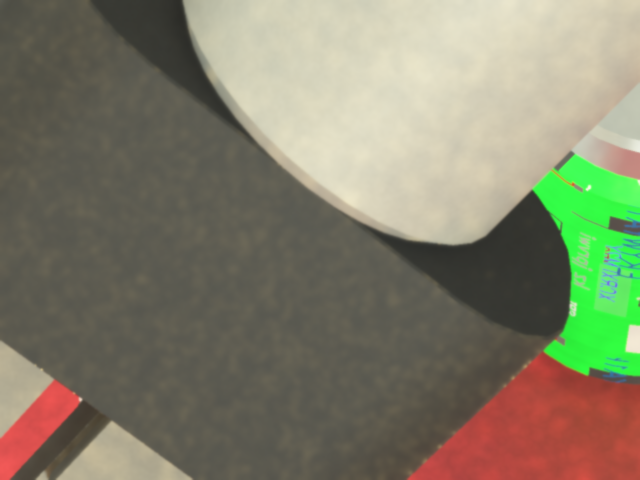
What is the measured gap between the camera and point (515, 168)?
29.8 cm

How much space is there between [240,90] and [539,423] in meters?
0.377

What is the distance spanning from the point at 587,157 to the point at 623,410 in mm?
99

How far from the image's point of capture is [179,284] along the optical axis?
1.011 ft

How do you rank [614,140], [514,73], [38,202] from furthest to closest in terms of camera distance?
1. [614,140]
2. [38,202]
3. [514,73]

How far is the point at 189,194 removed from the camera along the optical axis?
0.988 ft

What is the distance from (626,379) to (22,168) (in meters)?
0.377

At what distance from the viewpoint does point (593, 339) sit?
64.4 cm

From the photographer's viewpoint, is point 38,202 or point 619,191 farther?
point 619,191

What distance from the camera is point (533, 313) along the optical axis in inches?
12.43

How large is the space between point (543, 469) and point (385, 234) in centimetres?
35.6

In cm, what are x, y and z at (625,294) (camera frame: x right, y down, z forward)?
(8.2, 1.5, 62.3)

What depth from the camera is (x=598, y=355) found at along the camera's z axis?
65.0cm

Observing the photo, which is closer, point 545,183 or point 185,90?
point 185,90

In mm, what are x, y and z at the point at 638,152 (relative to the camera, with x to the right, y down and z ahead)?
(79, -22, 579)

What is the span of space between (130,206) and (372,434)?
46mm

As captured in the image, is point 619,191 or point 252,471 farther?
point 619,191

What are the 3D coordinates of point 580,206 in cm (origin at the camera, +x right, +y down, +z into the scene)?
(6.7, -0.9, 60.2)

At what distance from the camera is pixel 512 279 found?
1.046 feet

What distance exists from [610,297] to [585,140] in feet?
0.191

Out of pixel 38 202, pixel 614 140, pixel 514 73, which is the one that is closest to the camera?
pixel 514 73

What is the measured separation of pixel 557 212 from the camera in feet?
2.006

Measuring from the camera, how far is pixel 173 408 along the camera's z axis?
318 millimetres
